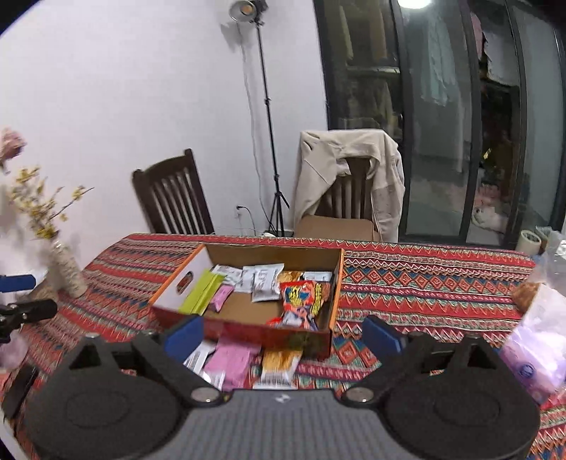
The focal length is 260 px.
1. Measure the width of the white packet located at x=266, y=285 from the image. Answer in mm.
53 millimetres
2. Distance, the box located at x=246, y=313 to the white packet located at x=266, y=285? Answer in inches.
2.7 inches
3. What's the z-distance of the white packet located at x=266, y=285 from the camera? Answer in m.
0.517 metres
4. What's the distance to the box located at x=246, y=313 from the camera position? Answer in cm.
49.0 centimetres
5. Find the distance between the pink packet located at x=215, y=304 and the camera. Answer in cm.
49.0 centimetres
